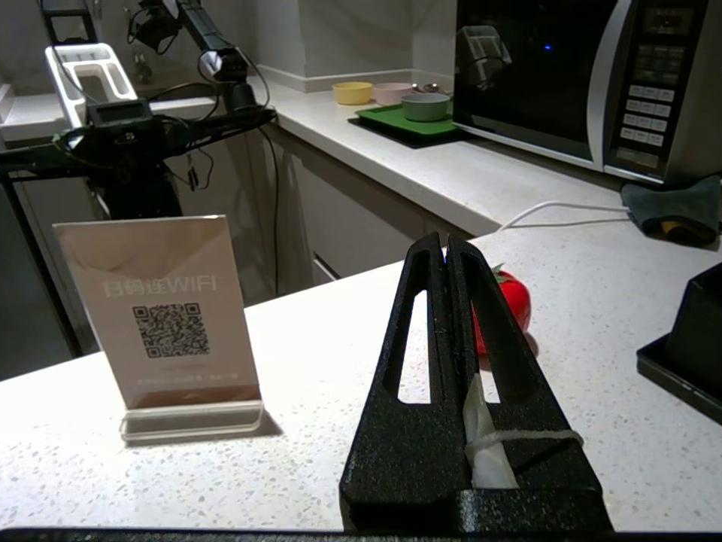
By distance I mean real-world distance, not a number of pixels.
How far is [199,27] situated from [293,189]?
1.536 feet

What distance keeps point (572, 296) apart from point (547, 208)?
230mm

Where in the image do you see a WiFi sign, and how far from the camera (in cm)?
(164, 324), 33.4 cm

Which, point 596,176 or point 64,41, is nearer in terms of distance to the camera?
point 596,176

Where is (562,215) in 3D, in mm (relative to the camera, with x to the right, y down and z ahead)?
(271, -75, 641)

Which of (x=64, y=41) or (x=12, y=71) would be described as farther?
(x=12, y=71)

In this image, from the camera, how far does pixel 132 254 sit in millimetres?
310

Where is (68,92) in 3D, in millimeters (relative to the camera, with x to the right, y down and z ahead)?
(-625, -384, 1108)

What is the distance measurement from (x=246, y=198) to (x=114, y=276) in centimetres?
136.5

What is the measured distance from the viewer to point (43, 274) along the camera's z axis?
4.743 ft

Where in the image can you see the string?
[529,435]

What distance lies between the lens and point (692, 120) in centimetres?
60.1

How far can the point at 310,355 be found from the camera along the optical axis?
0.420 meters

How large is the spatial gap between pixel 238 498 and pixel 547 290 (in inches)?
13.48

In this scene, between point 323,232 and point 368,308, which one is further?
point 323,232

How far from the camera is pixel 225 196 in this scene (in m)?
1.619

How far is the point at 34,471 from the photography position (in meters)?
0.335

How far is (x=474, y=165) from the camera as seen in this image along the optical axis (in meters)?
0.844

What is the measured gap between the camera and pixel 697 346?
331 millimetres
